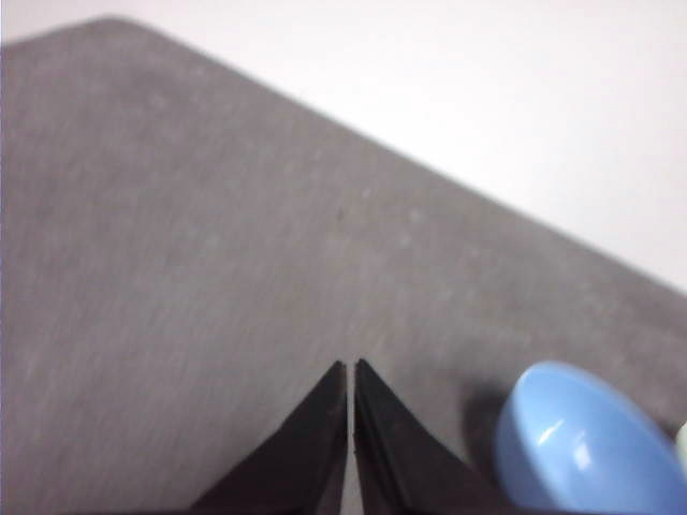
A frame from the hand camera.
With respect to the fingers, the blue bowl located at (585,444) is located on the right.
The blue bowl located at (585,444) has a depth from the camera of 34.0 centimeters.
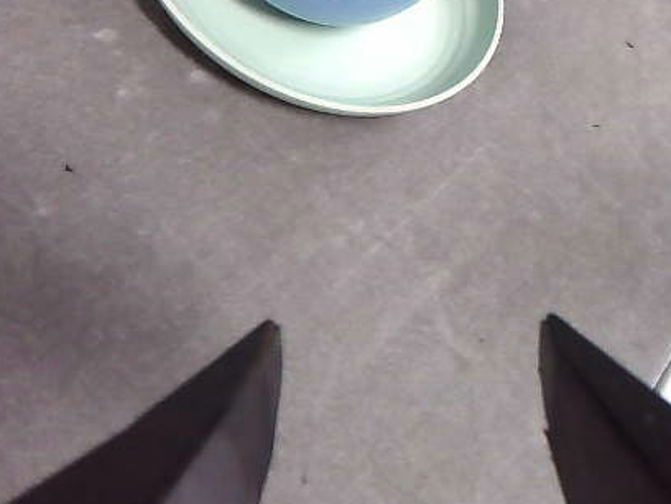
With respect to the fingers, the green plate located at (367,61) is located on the left.
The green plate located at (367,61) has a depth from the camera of 38.8 centimeters.
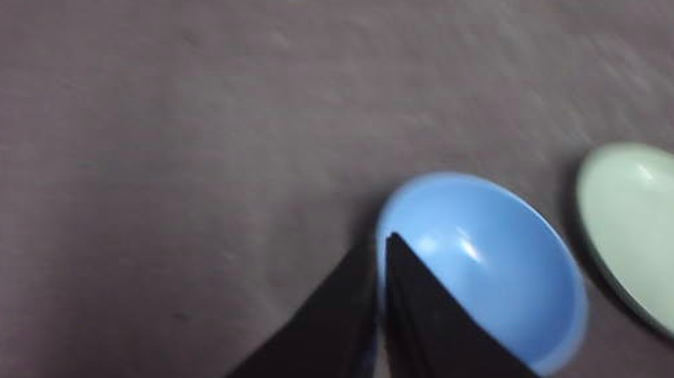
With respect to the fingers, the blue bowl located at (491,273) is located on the right.
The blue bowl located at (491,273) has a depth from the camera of 41.5 centimeters.
